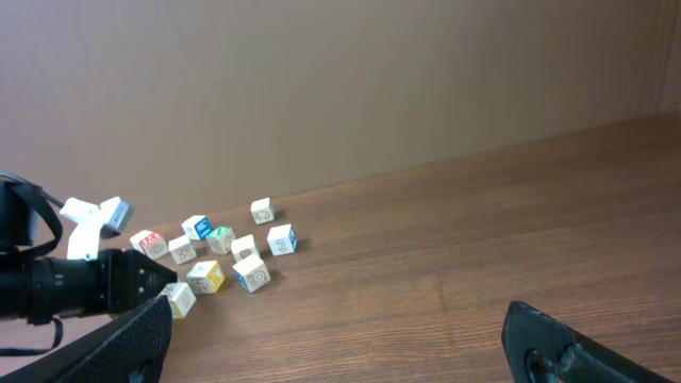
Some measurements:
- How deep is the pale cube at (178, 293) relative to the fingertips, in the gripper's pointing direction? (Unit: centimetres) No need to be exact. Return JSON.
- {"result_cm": 24}
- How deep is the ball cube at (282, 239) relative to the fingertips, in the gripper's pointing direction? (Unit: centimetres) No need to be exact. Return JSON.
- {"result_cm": 32}
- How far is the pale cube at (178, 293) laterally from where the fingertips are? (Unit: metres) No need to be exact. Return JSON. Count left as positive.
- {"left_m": 0.18}
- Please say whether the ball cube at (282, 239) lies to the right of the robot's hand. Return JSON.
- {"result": false}
